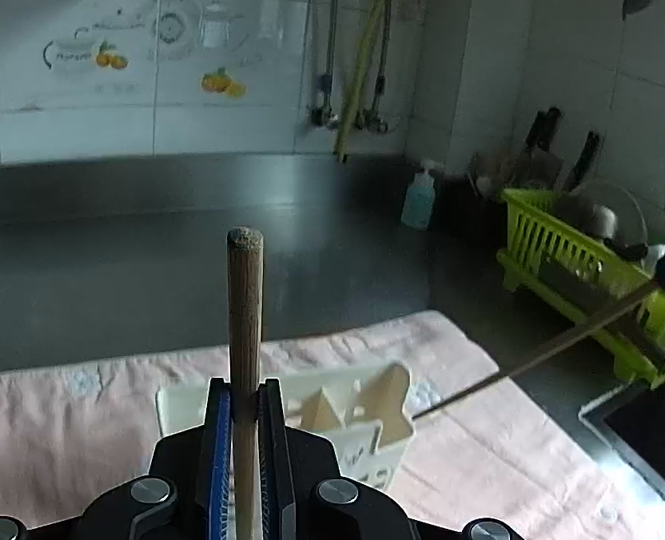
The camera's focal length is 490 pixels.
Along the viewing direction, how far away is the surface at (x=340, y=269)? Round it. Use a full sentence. Relative to the camera, the surface at (x=340, y=269) sits at a depth of 89 cm.
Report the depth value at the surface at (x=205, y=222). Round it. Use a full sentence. From the lens, the surface at (x=205, y=222) is about 99 cm away.
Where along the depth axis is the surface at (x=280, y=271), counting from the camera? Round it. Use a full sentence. The distance between the camera and the surface at (x=280, y=271) comes out to 84 cm.
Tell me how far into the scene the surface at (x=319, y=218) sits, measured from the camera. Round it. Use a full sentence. The surface at (x=319, y=218) has a depth from the camera of 111 cm.
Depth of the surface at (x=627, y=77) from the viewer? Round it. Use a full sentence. From the look of it, the surface at (x=627, y=77) is 90 cm from the camera.
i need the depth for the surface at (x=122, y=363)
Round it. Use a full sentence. Seen from the camera, the surface at (x=122, y=363) lies at a depth of 53 cm.
